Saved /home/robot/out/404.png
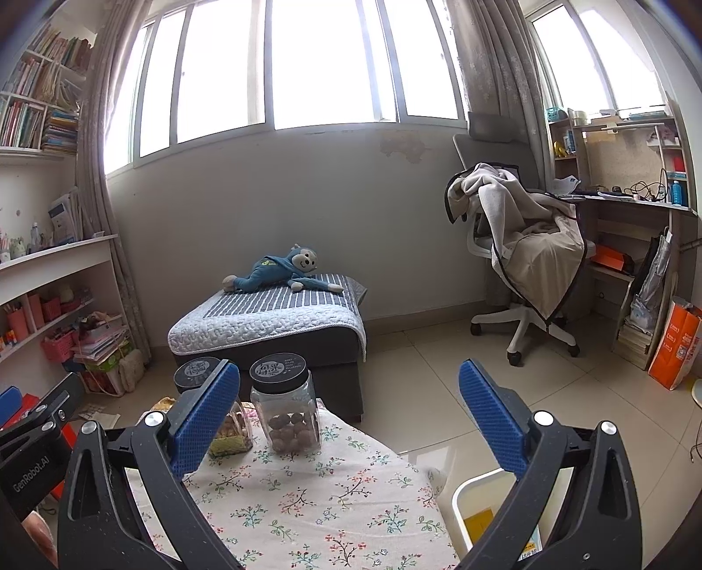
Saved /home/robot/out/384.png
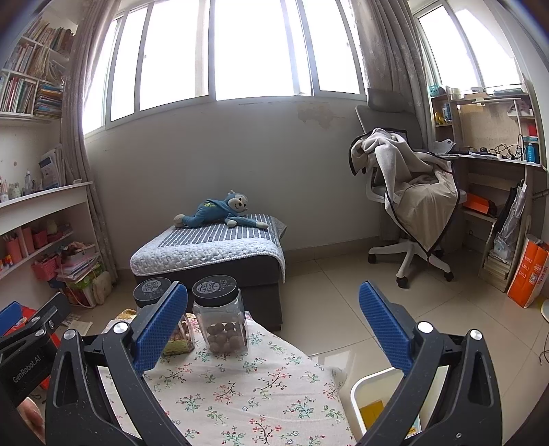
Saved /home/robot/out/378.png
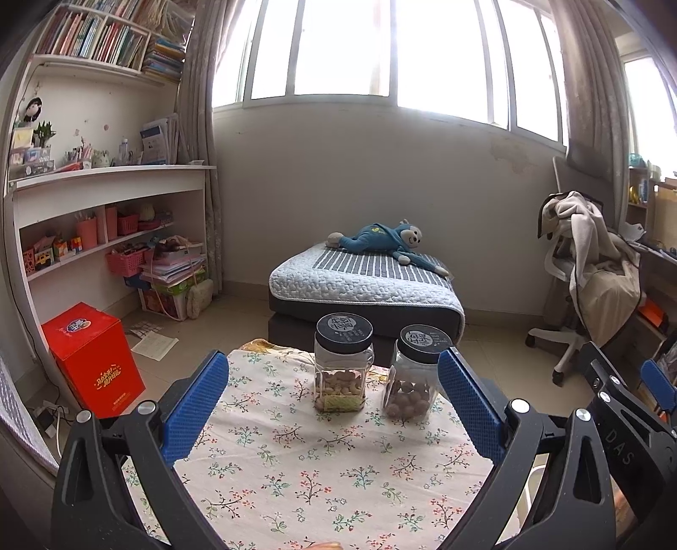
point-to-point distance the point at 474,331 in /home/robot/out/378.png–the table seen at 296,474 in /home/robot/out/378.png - 120.5 cm
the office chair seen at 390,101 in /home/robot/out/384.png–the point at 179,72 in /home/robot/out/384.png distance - 138.9 cm
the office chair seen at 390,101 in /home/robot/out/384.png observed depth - 107.4 cm
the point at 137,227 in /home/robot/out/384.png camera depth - 116.1 cm
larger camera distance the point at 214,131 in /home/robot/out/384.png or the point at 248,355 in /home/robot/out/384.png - the point at 214,131 in /home/robot/out/384.png
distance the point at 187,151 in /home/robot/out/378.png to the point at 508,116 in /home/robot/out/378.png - 164.7 cm
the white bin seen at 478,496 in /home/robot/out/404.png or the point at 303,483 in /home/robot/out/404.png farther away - the white bin seen at 478,496 in /home/robot/out/404.png
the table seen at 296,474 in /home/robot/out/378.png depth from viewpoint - 30.6 cm
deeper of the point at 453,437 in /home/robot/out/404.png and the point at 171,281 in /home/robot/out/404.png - the point at 171,281 in /home/robot/out/404.png
